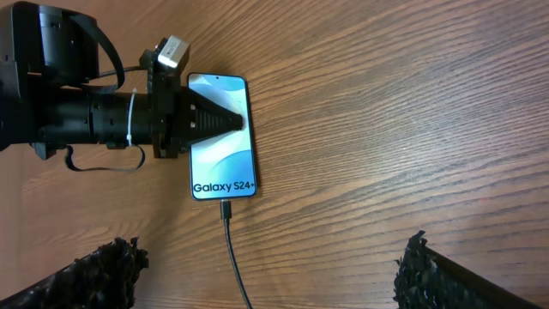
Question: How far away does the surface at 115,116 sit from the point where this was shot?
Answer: 0.273 m

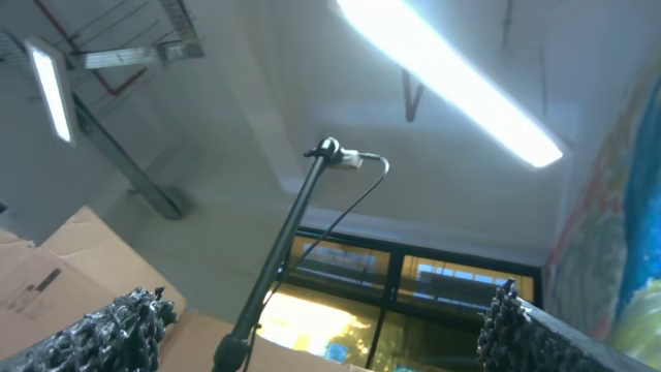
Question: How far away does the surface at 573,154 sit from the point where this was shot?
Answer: 2.169 m

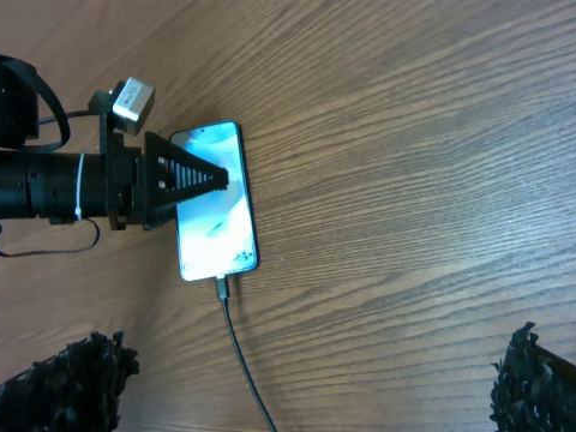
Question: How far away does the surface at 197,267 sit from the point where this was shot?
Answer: 0.390 m

